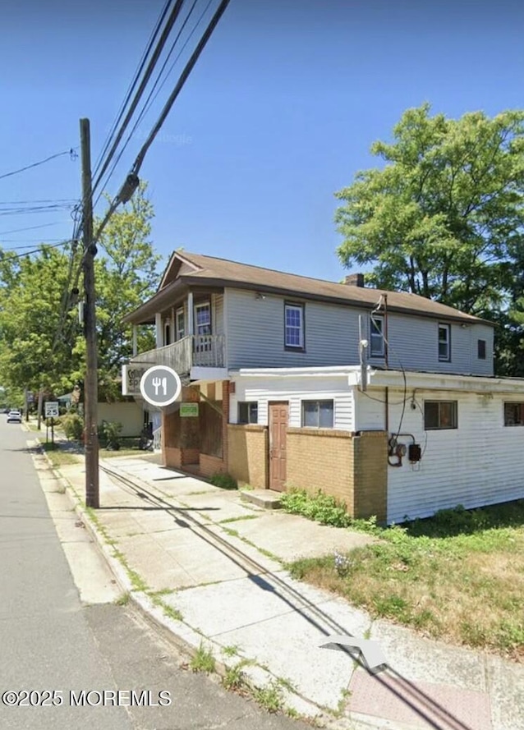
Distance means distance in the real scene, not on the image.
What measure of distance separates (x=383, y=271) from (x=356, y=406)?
2428 centimetres

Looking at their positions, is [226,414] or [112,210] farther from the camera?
[226,414]

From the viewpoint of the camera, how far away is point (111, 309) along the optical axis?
27.0 meters

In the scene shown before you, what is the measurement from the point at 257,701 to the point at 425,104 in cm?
3503

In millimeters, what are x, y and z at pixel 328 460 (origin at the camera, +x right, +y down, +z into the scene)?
(1369, 1952, 9631)

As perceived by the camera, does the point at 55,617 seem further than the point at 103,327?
No

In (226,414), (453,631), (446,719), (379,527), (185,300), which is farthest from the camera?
(185,300)

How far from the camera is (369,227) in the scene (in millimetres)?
30479

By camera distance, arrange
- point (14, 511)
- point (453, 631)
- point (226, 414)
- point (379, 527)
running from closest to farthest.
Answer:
point (453, 631) → point (379, 527) → point (14, 511) → point (226, 414)

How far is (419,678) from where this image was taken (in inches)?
151

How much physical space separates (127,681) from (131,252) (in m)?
29.1

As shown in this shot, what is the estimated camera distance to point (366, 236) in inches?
1223

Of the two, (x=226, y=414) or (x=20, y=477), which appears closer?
(x=226, y=414)

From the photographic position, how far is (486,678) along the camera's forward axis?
3820 mm

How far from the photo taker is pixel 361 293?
19691 mm

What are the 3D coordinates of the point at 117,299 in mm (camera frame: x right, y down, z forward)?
(-8255, -3759, 26908)

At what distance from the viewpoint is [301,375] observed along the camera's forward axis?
10.6 meters

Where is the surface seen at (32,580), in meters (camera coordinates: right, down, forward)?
(-3.04, 2.86, 6.21)

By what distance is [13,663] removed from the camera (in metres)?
4.10

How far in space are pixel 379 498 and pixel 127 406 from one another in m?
26.1

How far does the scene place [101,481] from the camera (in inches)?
555

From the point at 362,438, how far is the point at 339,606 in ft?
14.0

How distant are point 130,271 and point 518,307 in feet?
76.6
